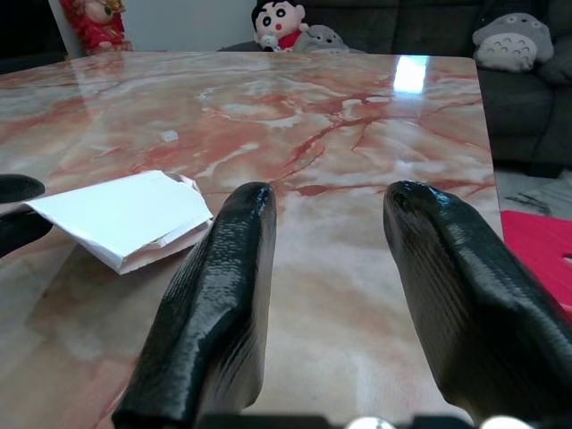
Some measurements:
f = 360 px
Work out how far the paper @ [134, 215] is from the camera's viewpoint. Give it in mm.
189
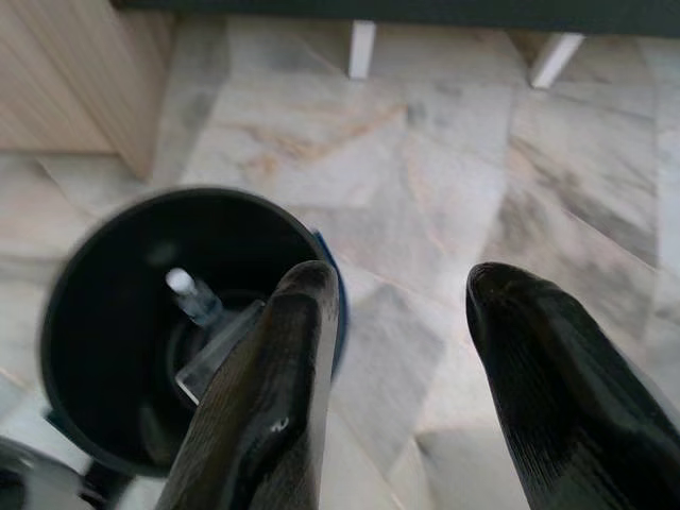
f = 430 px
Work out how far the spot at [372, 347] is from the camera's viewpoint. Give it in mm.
710
